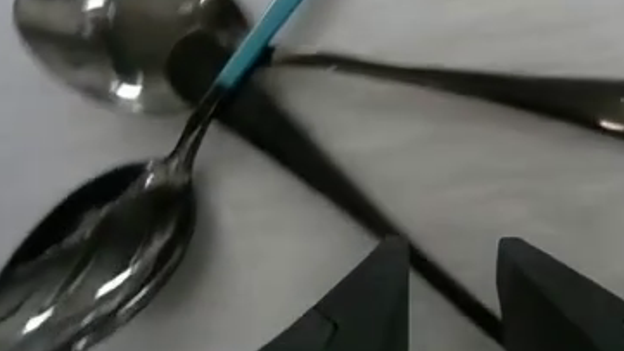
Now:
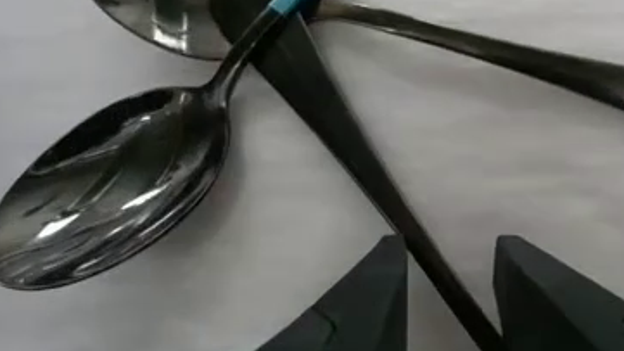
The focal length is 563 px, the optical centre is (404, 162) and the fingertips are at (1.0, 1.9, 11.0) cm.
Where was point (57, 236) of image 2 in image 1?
[40, 329]
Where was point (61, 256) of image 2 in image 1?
[47, 345]
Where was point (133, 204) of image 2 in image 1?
[108, 289]
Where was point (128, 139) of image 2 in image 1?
[99, 224]
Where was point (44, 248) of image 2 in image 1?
[28, 343]
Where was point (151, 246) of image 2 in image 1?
[133, 317]
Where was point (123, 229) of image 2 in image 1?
[99, 314]
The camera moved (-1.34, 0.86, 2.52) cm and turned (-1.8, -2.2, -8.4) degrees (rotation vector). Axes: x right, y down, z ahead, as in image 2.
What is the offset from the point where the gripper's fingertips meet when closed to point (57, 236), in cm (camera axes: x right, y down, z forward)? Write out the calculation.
In image 1: (40, 329)
Lens distortion: too large to triangulate
Estimated depth ~ 10.7 cm
Right of the camera = (x - centre x) * depth / focal length = (57 - 404) * 10.7 / 563 = -6.6 cm
Down from the camera = (y - centre y) * depth / focal length = (236 - 162) * 10.7 / 563 = 1.4 cm
From the fingertips = (right, down, depth) - fingertips = (-6.6, 1.4, 10.7) - (1.0, 1.9, 11.0) = (-7.6, -0.5, -0.3) cm
Would the fingertips close on that exact spot? no
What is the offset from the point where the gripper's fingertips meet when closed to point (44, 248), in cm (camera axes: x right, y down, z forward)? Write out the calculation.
In image 1: (28, 343)
Lens distortion: too large to triangulate
Estimated depth ~ 10.6 cm
Right of the camera = (x - centre x) * depth / focal length = (44 - 404) * 10.6 / 563 = -6.8 cm
Down from the camera = (y - centre y) * depth / focal length = (248 - 162) * 10.6 / 563 = 1.6 cm
From the fingertips = (right, down, depth) - fingertips = (-6.8, 1.6, 10.6) - (1.0, 1.9, 11.0) = (-7.8, -0.3, -0.4) cm
Would the fingertips close on that exact spot? no
